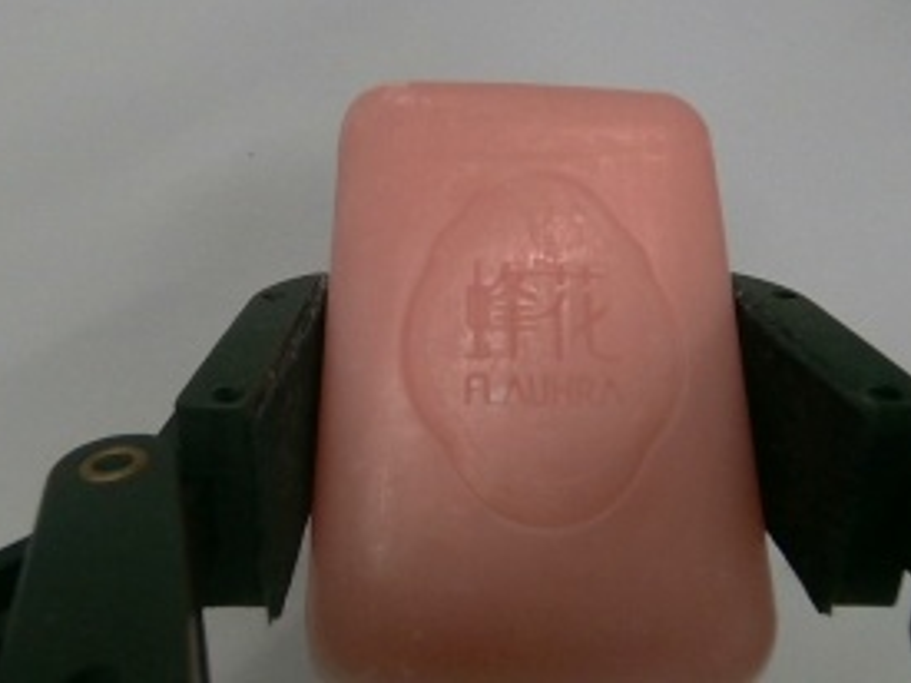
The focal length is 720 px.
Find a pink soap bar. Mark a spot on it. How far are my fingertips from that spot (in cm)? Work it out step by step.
Where the fingertips would meet: at (505, 333), depth ≈ 11.4 cm
Pink soap bar: at (538, 538), depth ≈ 7.5 cm
Ahead = object depth - fingertip depth = 7.5 - 11.4 = -3.9 cm
Right of the fingertips ≈ 0.0 cm
Down from the fingertips ≈ 1.9 cm
Distance = √(ahead² + right² + down²) = √((-3.9)² + 0.0² + 1.9²) = 4.3 cm
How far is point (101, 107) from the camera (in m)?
0.165
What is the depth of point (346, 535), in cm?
7.6
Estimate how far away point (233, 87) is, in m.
0.170
